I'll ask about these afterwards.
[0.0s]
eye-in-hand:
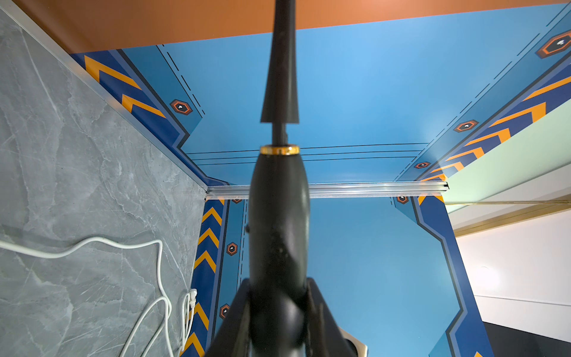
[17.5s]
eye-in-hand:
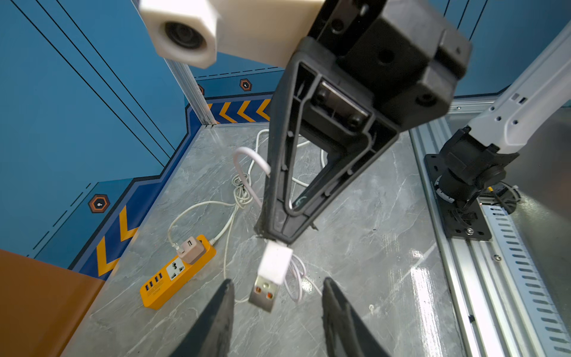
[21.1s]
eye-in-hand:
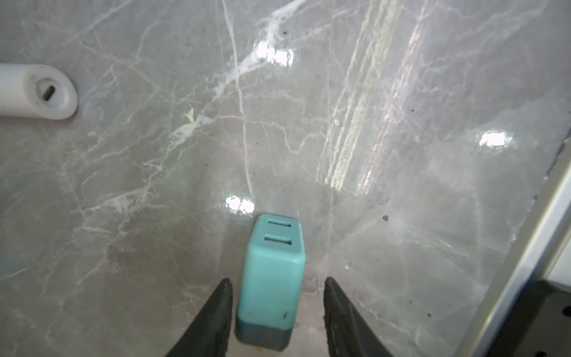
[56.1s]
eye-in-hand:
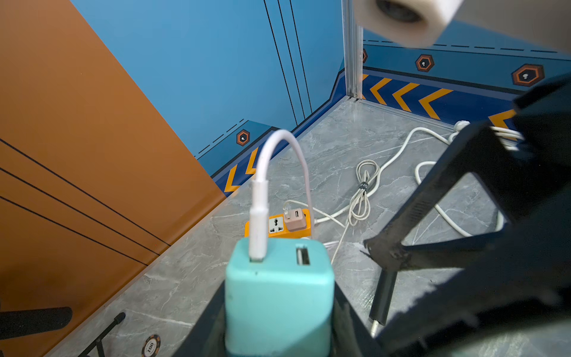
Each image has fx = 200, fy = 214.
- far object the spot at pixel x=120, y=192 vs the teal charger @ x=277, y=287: the spot at pixel x=120, y=192
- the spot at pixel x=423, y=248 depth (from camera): 4in
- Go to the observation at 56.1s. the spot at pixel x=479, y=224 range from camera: 15in
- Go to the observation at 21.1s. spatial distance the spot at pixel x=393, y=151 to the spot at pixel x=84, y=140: 7in
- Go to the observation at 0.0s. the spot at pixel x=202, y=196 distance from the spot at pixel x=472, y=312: 38in
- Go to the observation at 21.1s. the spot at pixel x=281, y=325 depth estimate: 3in
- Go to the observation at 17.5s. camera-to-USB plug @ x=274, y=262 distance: 4in
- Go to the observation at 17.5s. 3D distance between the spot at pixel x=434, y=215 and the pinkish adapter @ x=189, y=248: 20in
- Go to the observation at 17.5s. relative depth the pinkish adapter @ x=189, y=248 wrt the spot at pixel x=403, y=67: 12in
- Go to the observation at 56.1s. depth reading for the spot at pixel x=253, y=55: 19in
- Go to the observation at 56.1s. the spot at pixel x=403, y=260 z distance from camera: 4in
